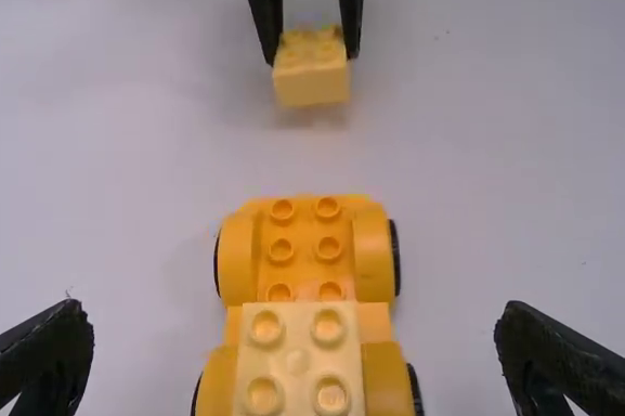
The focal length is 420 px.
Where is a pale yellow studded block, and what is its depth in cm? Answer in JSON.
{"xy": [298, 356], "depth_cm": 10.6}
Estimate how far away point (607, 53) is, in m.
0.212
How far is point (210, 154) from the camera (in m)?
0.206
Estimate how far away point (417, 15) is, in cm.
25.3
